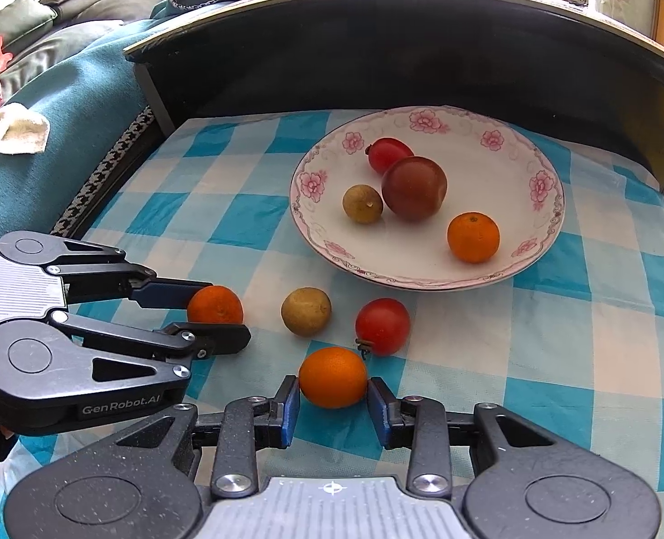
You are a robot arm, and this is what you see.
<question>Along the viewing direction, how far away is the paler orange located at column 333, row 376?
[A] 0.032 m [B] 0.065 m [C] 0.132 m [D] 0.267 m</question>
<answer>[C]</answer>
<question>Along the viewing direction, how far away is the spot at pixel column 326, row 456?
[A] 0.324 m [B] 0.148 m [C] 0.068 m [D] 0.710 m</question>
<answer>[B]</answer>
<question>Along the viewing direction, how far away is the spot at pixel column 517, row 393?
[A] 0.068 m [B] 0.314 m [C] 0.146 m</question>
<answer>[C]</answer>
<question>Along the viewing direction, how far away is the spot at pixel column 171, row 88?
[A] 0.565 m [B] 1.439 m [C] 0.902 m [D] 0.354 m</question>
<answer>[D]</answer>
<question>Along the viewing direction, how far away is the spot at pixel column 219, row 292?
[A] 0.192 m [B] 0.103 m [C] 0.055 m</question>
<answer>[A]</answer>
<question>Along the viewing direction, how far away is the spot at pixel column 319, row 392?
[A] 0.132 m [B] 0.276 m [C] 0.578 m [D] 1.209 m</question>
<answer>[A]</answer>
